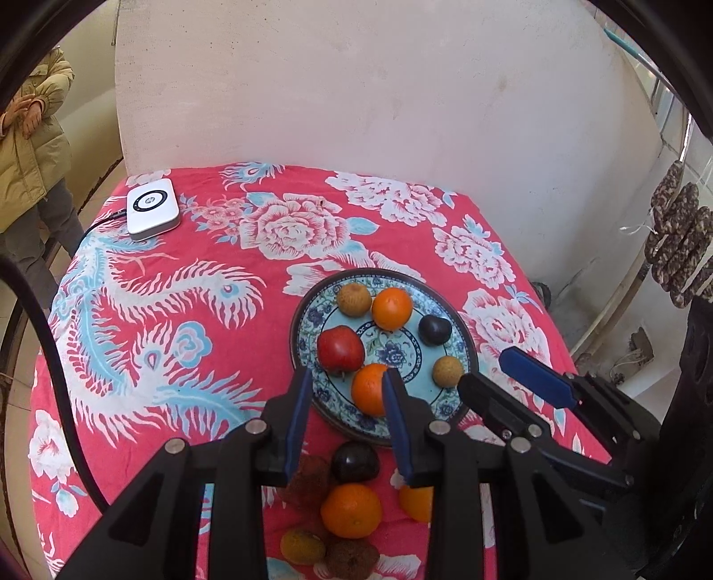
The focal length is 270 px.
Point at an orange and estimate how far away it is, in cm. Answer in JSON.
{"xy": [369, 389], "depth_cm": 15.5}
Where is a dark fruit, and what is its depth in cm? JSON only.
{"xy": [355, 462], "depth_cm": 13.4}
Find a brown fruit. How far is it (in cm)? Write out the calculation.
Location: (353, 299)
Endpoints: (336, 300), (372, 300)
Span in pixels = 372 - 336 = 36 px
True span ≈ 2.7 cm
Depth = focal length · true span / span in pixels = 270 · 2.7 / 36 = 20.2 cm
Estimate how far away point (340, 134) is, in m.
0.311
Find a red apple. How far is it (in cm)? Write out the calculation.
Location: (340, 349)
Endpoints: (316, 355), (362, 345)
Span in pixels = √((362 - 316)² + (355 - 345)²) = 47 px
True span ≈ 2.9 cm
Depth = focal length · true span / span in pixels = 270 · 2.9 / 47 = 16.7 cm
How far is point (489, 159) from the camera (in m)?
0.369
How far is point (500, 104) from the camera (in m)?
0.281
